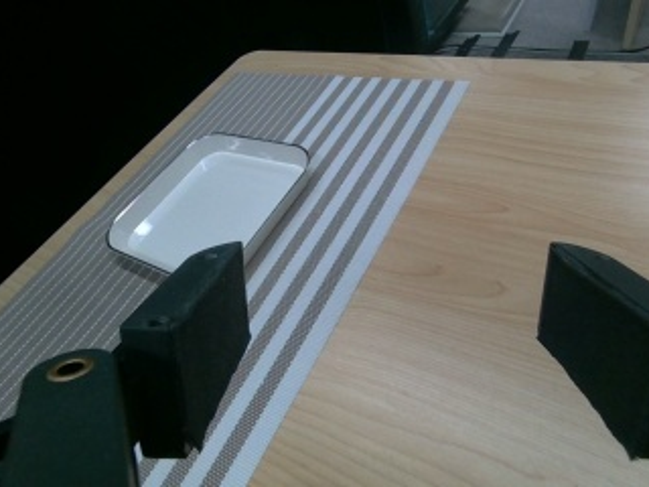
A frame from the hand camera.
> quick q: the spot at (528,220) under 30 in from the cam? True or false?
True
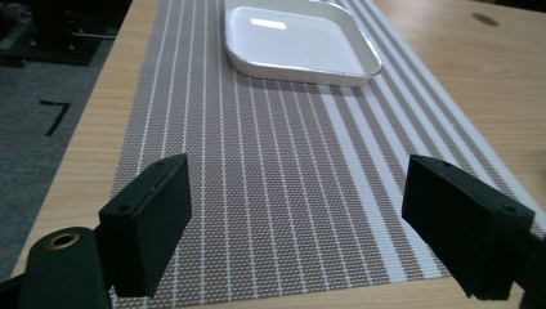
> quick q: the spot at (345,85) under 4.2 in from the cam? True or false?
False
